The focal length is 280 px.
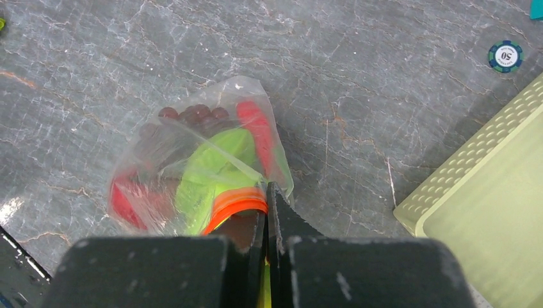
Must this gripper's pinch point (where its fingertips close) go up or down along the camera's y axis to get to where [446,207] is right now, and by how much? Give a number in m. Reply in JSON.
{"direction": "down", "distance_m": 0.048}

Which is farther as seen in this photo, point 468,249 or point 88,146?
point 88,146

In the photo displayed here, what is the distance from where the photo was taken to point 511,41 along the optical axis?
342 mm

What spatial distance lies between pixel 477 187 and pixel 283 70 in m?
0.28

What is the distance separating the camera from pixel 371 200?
13.62 inches

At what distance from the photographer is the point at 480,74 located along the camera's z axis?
344 millimetres

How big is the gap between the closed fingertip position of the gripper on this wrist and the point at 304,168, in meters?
0.21

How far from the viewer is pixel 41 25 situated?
0.37 meters

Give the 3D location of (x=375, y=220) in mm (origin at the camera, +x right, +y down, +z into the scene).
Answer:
(132, 82, 345)

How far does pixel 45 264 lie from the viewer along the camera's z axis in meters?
0.36

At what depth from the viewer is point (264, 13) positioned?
359 millimetres

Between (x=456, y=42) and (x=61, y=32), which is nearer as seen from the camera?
(x=456, y=42)

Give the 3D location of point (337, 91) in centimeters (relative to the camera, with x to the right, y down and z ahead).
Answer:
(8.6, -8.1, 35.2)

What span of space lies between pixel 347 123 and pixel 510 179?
0.688 feet

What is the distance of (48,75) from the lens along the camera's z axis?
1.215 feet

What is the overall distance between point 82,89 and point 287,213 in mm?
389

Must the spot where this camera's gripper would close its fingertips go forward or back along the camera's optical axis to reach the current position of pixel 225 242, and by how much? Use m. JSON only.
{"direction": "back", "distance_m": 0.115}

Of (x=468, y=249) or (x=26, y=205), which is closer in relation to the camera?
(x=468, y=249)

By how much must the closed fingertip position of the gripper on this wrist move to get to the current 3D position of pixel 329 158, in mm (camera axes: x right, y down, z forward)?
(76, -12, 200)

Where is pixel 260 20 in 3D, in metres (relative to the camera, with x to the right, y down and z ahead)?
(-0.013, -0.175, 0.359)

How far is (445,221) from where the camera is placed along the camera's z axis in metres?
0.34

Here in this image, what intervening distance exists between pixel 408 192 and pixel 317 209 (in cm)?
11.4

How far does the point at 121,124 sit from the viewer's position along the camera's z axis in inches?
14.31

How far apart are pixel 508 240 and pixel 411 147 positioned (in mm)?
160

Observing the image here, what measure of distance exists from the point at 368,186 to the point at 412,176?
0.06 meters
